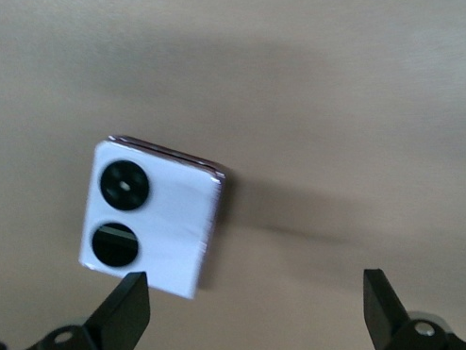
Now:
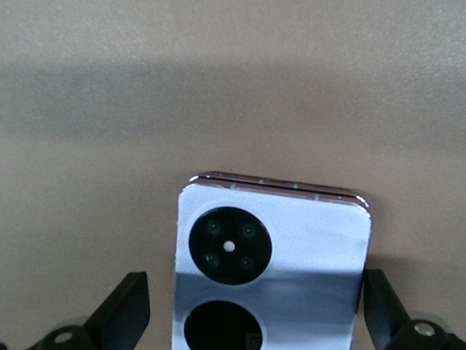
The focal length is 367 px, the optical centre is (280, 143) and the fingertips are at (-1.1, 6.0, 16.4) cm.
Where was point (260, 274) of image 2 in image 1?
[142, 207]
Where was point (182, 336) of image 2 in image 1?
[89, 243]
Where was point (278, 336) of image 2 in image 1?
[150, 249]
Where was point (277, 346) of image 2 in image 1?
[148, 256]
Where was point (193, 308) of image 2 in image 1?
[98, 224]
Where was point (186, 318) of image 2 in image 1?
[92, 231]
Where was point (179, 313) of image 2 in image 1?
[88, 227]
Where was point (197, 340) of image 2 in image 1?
[99, 246]
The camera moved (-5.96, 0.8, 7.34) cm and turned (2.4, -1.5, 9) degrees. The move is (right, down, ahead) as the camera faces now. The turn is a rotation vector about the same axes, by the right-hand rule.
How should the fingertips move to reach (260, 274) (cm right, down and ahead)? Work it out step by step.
Same point in image 1: (142, 207)
Lens distortion: small
Without the rotation = (142, 207) rotated by (-2.4, 1.5, -9) degrees = (164, 242)
Disparity in x = 164 - 260 = -96 px
Pixels from centre = 164 - 280 = -116 px
Depth = (focal length * move right - pixels from centre * move ahead) / disparity = (367 * (-5.96) - (-116) * 7.34) / (-96) = (-2187.32 - (-851.44)) / (-96) = -1335.88 / (-96) = 13.9 cm
Right of the camera = (x - centre x) * depth / focal length = (260 - 280) * 13.9 / 367 = -0.8 cm
Down from the camera = (y - centre y) * depth / focal length = (274 - 143) * 13.9 / 367 = 5.0 cm
From the fingertips = (right, down, depth) - fingertips = (-0.8, 5.0, 13.9) - (-1.1, 6.0, 16.4) = (0.3, -1.0, -2.5) cm
Between the fingers? maybe
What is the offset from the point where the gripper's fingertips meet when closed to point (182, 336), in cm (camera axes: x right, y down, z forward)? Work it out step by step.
Same point in image 1: (89, 243)
Lens distortion: small
Without the rotation = (89, 243) rotated by (-2.4, 1.5, -9) degrees = (118, 286)
Disparity in x = 118 - 182 = -64 px
Pixels from centre = 118 - 280 = -162 px
Depth = (focal length * move right - pixels from centre * move ahead) / disparity = (367 * (-5.96) - (-162) * 7.34) / (-64) = (-2187.32 - (-1189.08)) / (-64) = -998.24 / (-64) = 15.6 cm
Right of the camera = (x - centre x) * depth / focal length = (182 - 280) * 15.6 / 367 = -4.2 cm
Down from the camera = (y - centre y) * depth / focal length = (336 - 143) * 15.6 / 367 = 8.2 cm
From the fingertips = (right, down, depth) - fingertips = (-4.2, 8.2, 15.6) - (-1.1, 6.0, 16.4) = (-3.1, 2.2, -0.8) cm
Between the fingers? no
